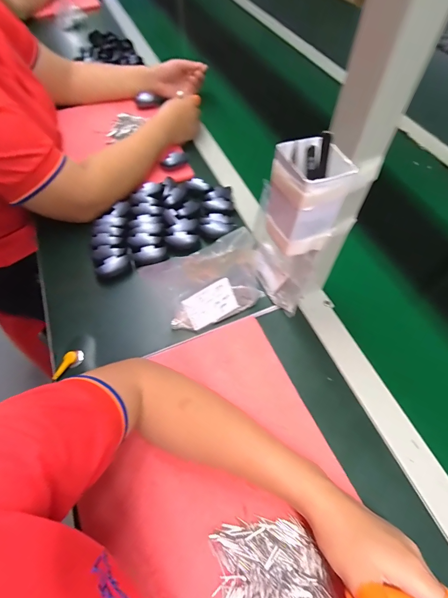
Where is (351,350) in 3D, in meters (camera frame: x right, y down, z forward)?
(0.173, 0.069, 0.421)

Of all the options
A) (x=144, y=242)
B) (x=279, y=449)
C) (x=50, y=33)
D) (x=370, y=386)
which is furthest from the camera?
(x=50, y=33)

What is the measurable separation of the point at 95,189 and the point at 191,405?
399 millimetres

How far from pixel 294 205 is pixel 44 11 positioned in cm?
138.5

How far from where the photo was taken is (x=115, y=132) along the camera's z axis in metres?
0.667

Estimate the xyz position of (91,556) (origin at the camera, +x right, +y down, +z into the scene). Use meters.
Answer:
(-0.090, 0.175, 0.210)

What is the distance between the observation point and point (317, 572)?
29.5 cm

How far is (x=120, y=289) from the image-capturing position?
0.482m

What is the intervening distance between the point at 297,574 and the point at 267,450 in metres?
0.114

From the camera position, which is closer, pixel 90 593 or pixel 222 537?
pixel 90 593

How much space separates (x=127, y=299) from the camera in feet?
1.547

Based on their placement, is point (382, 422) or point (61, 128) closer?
point (382, 422)

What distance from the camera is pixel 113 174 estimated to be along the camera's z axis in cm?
53.8

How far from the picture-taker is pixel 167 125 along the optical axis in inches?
23.67

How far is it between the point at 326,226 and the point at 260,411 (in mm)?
222

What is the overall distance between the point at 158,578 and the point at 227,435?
0.148 metres

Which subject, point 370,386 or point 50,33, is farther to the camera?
point 50,33

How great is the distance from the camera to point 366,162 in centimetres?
27.8

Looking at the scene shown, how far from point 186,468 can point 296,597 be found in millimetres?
151

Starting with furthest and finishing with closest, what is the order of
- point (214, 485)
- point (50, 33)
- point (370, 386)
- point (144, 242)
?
point (50, 33) > point (144, 242) > point (370, 386) > point (214, 485)

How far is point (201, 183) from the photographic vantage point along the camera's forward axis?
57.0cm

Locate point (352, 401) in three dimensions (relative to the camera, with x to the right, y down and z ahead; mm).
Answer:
(160, 127, 387)

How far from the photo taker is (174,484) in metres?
0.342
